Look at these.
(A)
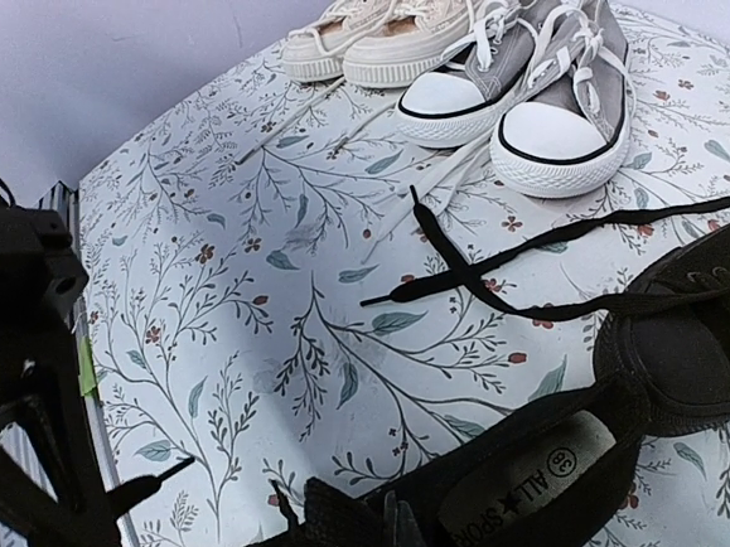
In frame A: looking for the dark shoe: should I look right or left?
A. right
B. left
A.
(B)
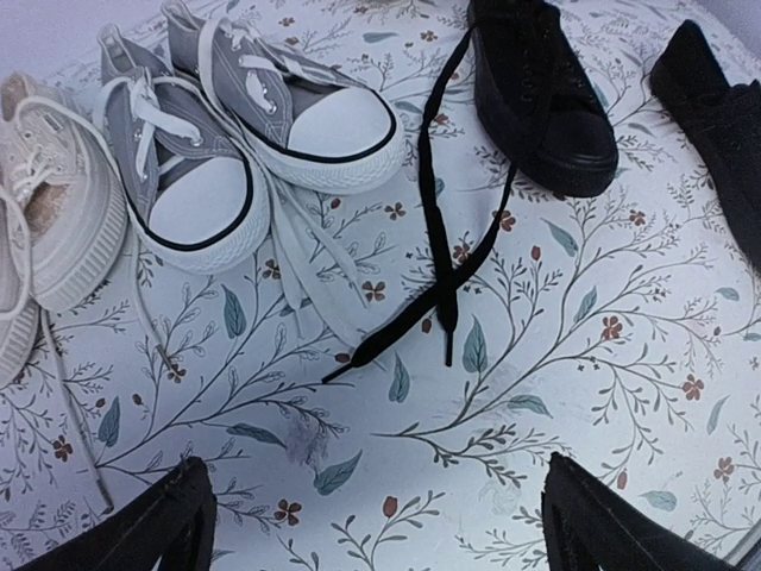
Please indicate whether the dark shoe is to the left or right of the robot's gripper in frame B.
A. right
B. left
A.
